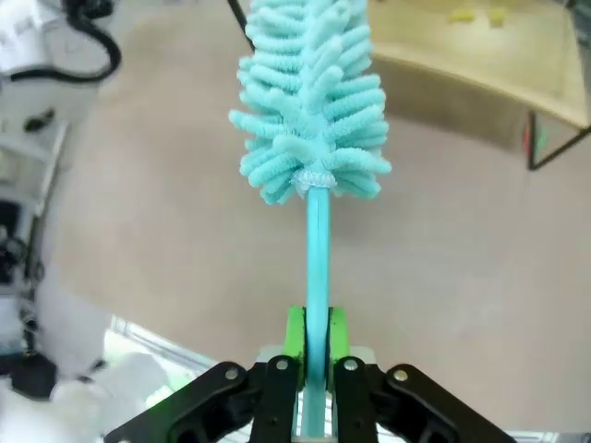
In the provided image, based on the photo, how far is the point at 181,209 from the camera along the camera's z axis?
499 mm

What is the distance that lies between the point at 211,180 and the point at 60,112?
2.070m

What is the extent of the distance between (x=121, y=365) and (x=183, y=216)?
0.341m

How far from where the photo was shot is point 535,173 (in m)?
0.406

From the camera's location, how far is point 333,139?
12.6 centimetres

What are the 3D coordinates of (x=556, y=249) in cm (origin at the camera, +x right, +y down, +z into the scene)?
(39.1, 3.1, 38.8)

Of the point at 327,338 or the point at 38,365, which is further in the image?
the point at 38,365

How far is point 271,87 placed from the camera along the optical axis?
132 mm

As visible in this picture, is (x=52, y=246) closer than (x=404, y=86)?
No

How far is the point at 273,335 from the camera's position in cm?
45.4

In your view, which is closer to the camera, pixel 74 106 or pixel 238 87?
pixel 238 87

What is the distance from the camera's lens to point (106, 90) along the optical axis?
0.562 metres

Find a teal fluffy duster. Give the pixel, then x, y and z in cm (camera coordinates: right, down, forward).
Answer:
[309,102], at (0.6, -4.9, 12.3)

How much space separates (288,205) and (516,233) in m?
0.336

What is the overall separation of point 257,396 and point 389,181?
0.395 meters

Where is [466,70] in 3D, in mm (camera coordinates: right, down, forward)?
(176, -161, 282)

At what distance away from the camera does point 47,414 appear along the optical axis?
12.36 inches

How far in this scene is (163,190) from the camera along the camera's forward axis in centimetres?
50.9
